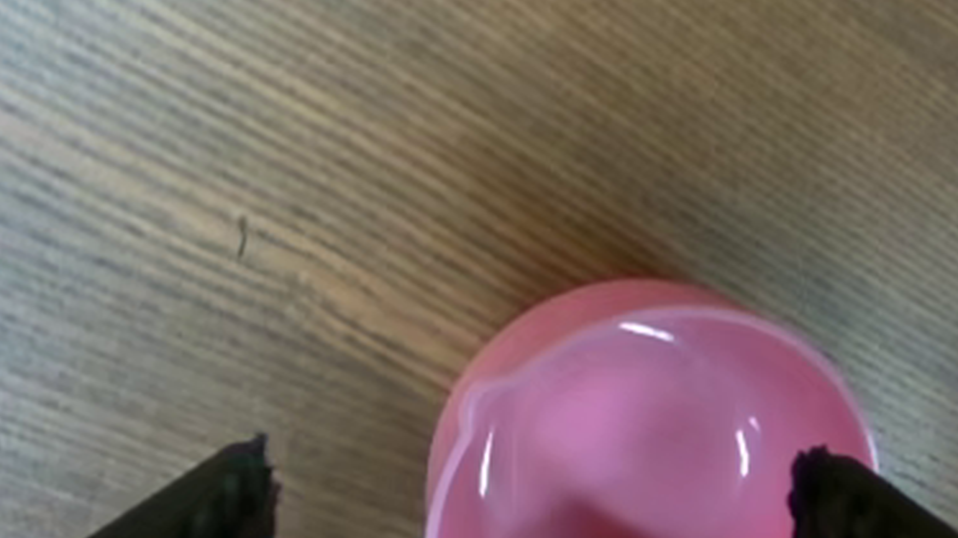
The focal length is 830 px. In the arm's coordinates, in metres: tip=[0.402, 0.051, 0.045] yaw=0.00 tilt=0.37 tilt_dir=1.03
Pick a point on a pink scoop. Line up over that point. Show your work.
Pink scoop: pixel (639, 406)
Going straight down, the gripper lands at: (492, 363)
Offset right in the picture ≈ 0.028 m
Offset up in the picture ≈ -0.012 m
Picture right, in the arm's axes = (cos(yaw), sin(yaw)) = (cos(0.00), sin(0.00)) = (1.000, 0.000)
Picture up, in the arm's axes = (-sin(yaw), cos(yaw)) = (0.000, 1.000)
Move = offset right × picture right + offset up × picture up = 0.028 × (1.000, 0.000) + (-0.012) × (0.000, 1.000) = (0.028, -0.012) m
New position = tip + move = (0.402, 0.051) + (0.028, -0.012) = (0.430, 0.039) m
Distance to move = √(0.028² + (-0.012)²) = 0.030 m
Lined up to begin with (within 0.02 m)? 0.030 ≥ 0.02, so no
